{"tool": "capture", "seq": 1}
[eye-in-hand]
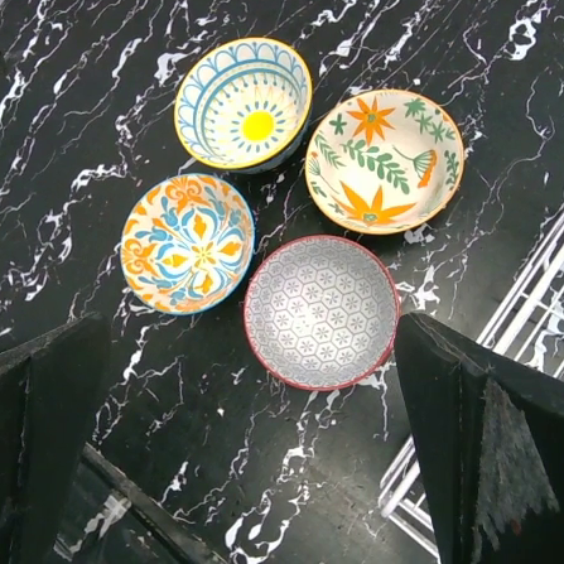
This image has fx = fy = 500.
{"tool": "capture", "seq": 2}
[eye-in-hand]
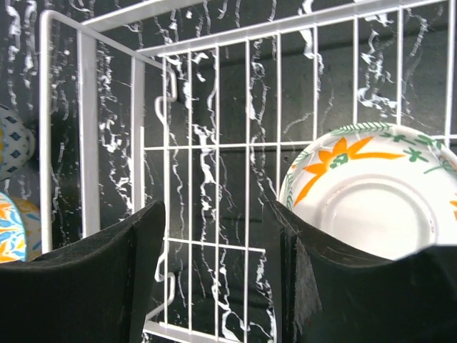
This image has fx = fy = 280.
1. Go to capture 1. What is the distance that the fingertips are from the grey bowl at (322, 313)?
262 millimeters
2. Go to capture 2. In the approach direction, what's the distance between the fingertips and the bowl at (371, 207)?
33 millimeters
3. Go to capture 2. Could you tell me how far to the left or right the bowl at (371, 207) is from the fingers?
118 millimeters to the right
